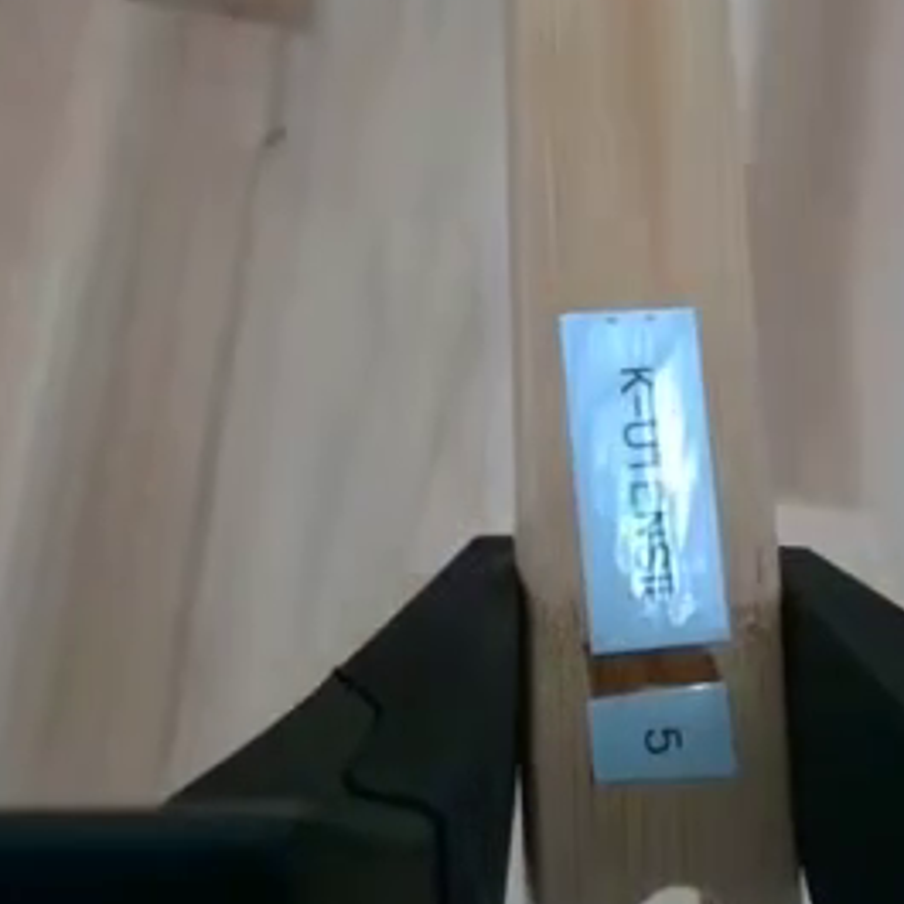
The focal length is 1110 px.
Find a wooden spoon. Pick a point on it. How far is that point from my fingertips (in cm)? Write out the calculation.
Where the fingertips would meet: pixel (648, 590), depth ~ 10.9 cm
Wooden spoon: pixel (625, 295), depth ~ 9.8 cm
Forward = object depth - fingertip depth = 9.8 - 10.9 = -1.1 cm
Right of the fingertips ~ -0.3 cm
Down from the fingertips ~ -2.8 cm
Distance = sqrt(forward**2 + right**2 + down**2) = sqrt((-1.1)**2 + (-0.3)**2 + (-2.8)**2) = 3.0 cm
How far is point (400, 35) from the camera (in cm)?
23.0
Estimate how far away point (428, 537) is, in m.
0.212
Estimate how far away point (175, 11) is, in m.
0.224
